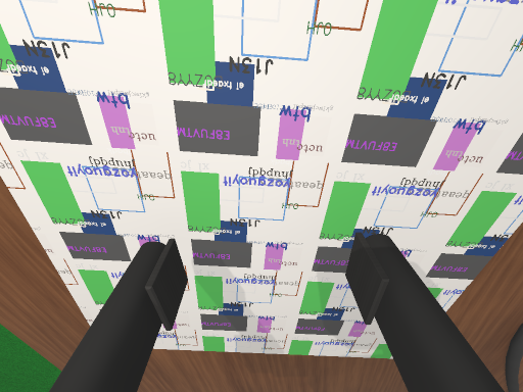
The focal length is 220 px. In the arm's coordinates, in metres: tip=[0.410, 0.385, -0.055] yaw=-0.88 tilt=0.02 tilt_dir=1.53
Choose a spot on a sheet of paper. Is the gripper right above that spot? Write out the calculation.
Sheet of paper: at (264, 152)
Going straight down, the gripper lands at: (265, 231)
Gap right in the image ≈ 0.000 m
Gap up in the image ≈ 0.036 m
Image right, in the arm's axes = (cos(yaw), sin(yaw)) = (cos(-0.88), sin(-0.88)) = (0.637, -0.771)
Image up, in the arm's axes = (-sin(yaw), cos(yaw)) = (0.771, 0.637)
Move = gap right × image right + gap up × image up = 0.000 × (0.637, -0.771) + 0.036 × (0.771, 0.637) = (0.028, 0.023) m
Goal = tip + move = (0.410, 0.385) + (0.028, 0.023) = (0.438, 0.408) m
Length of the move = √(0.028² + 0.023²) = 0.036 m
Lined up (within 0.02 m)? 0.036 ≥ 0.02, so no
